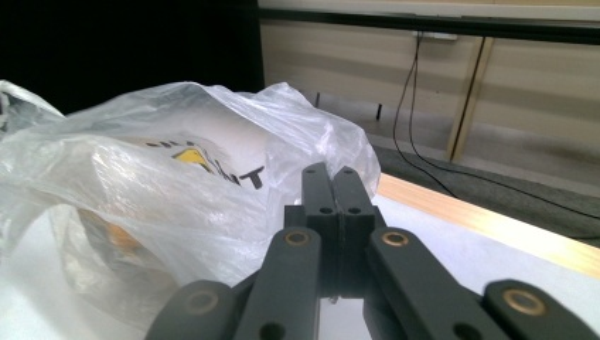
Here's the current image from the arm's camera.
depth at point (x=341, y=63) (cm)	156
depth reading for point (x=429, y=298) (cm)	5
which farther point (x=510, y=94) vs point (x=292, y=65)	point (x=292, y=65)
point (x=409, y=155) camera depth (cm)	163
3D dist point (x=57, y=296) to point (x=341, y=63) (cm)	148
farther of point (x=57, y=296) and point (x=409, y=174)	point (x=409, y=174)
